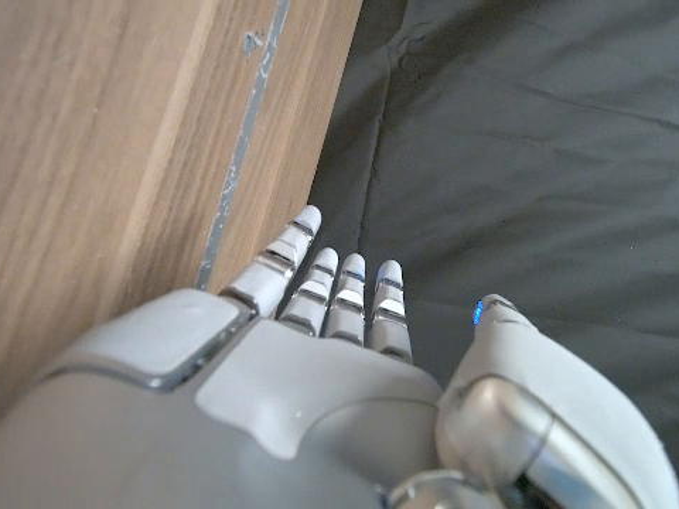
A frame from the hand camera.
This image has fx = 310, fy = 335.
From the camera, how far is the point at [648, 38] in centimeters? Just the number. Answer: 52.1
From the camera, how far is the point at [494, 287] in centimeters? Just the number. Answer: 51.3
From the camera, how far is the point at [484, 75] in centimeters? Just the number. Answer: 52.9
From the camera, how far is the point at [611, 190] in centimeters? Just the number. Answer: 51.4
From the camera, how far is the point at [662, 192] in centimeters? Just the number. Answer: 51.0
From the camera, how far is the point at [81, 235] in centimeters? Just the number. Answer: 13.8
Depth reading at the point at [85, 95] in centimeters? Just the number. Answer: 12.6
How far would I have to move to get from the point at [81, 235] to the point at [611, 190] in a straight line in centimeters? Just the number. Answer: 70.8
